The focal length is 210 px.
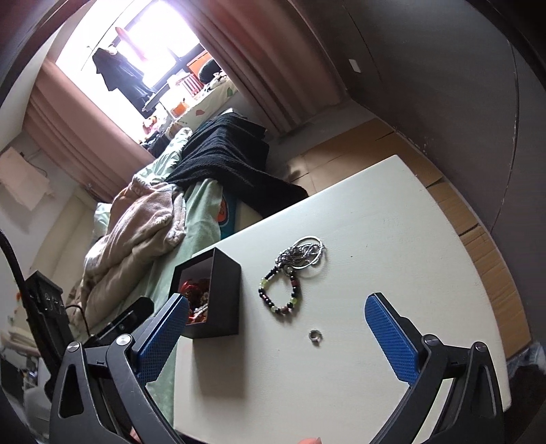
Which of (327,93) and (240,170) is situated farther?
(327,93)

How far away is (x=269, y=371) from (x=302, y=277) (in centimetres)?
12.1

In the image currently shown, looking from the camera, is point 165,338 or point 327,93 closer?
point 165,338

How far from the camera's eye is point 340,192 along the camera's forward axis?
291mm

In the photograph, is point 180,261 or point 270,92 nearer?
point 180,261

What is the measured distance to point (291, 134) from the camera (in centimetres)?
145.4

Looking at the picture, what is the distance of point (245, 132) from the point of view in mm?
1042

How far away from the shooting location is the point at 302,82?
1.167m

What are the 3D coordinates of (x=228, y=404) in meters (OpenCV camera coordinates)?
(-0.060, 0.212, 0.196)

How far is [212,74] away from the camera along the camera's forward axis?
1.237 meters

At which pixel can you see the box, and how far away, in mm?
(222,294), 261 mm

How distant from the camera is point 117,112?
131.9cm

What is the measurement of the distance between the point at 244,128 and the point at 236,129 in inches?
3.59

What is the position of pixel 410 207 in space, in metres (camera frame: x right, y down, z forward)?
(0.159, -0.032, 0.211)

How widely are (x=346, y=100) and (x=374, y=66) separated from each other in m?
0.695

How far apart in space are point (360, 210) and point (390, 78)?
79.1 centimetres

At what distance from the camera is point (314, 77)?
1132mm

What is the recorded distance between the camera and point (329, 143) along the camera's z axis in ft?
3.753
